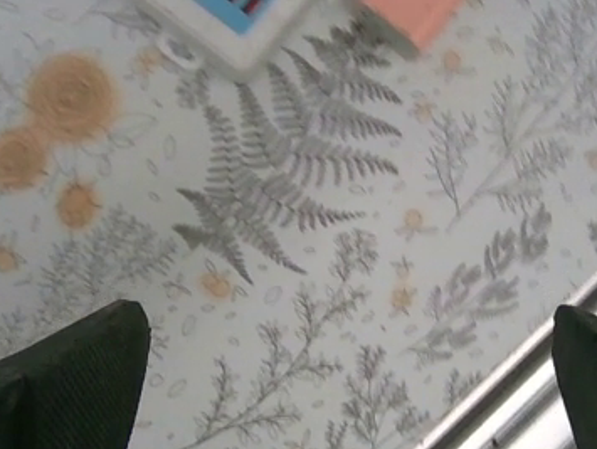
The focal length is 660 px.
the counter at (x=367, y=264) depth from viewpoint: 13.6 inches
the spot at pixel (x=397, y=281) range from camera: 13.5 inches
3D distance between the spot at pixel (x=397, y=281) and the counter at (x=367, y=264): 0.7 inches
viewer distance to the spot at pixel (x=115, y=244): 13.5 inches
the spot at pixel (x=431, y=397) depth: 13.4 inches
the spot at pixel (x=481, y=249) depth estimate: 13.6 inches
